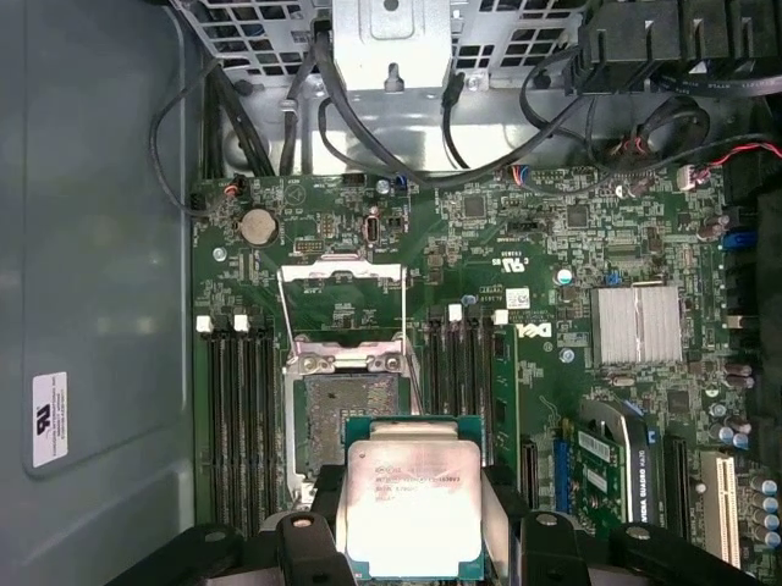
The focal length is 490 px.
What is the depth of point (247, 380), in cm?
26.9
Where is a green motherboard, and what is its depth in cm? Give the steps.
Position in the image: (493, 281)
Endpoints: (193, 364), (730, 357)
Apparent size = √((730 - 193)² + (364 - 357)²) = 537 px
True size ≈ 30.2 cm
Depth = focal length · true size / apparent size = 490 · 30.2 / 537 = 27.6 cm
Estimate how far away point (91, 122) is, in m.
0.190
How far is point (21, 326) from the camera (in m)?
0.153
